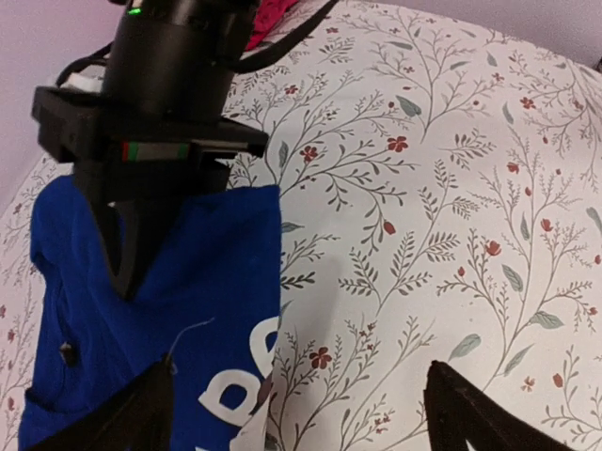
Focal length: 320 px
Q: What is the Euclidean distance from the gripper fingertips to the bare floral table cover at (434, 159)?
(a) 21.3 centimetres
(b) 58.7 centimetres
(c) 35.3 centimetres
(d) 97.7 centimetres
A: a
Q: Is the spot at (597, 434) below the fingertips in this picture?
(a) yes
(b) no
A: a
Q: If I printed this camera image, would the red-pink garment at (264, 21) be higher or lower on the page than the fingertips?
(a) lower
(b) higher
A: b
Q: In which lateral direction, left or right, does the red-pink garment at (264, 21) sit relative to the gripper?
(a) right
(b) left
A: b
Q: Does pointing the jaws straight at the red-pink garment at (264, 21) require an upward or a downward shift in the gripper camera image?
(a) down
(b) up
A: b
